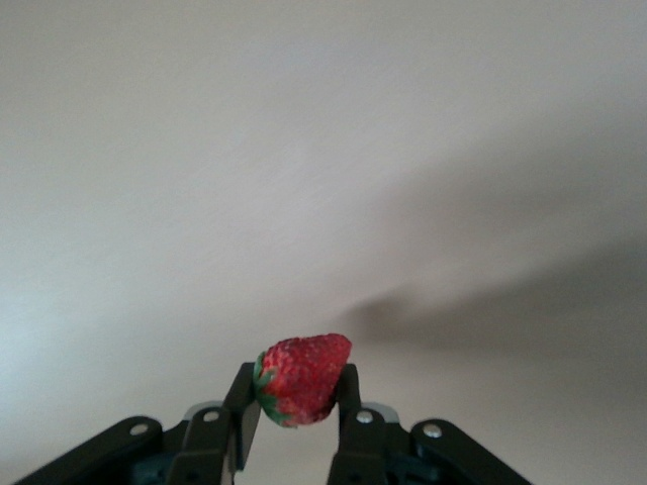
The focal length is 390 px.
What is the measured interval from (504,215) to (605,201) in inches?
1.66

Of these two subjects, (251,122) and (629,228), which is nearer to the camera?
(629,228)

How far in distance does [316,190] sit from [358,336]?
0.278 ft

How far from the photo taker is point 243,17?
0.668ft

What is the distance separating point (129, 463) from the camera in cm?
9.9

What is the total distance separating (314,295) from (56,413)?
0.241 metres

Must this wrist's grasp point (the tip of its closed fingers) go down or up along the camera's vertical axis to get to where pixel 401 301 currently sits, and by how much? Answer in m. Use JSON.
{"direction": "up", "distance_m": 0.029}

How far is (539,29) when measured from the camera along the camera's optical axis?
0.169 m

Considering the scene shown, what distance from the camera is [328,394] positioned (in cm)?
13.8

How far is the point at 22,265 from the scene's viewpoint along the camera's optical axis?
11.05 inches

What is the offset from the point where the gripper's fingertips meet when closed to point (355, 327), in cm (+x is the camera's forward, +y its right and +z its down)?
(5.6, 2.7, -1.3)

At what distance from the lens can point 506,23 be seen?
0.172 meters

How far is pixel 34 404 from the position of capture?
0.306 metres

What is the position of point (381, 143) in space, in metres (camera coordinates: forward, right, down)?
(0.197, 0.028, -0.050)

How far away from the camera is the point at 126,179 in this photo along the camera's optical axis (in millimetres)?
242

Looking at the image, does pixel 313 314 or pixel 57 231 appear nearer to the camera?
pixel 313 314

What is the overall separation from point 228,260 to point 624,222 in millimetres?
202

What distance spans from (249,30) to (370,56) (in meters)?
0.067

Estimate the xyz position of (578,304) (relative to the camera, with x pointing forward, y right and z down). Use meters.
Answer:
(0.186, 0.121, 0.029)

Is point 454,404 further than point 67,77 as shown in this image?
No

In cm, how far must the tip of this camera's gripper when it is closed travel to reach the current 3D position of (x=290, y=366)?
3.2

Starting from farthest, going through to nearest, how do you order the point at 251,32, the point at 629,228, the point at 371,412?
the point at 251,32 → the point at 629,228 → the point at 371,412

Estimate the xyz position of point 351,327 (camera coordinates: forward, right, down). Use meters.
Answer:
(0.220, 0.014, 0.047)

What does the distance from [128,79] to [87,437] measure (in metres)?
0.263

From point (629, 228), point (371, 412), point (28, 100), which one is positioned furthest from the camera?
point (28, 100)

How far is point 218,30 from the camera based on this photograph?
0.684 ft

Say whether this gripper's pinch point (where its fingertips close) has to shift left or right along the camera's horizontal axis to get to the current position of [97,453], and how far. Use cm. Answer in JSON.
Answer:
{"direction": "left", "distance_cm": 4.8}
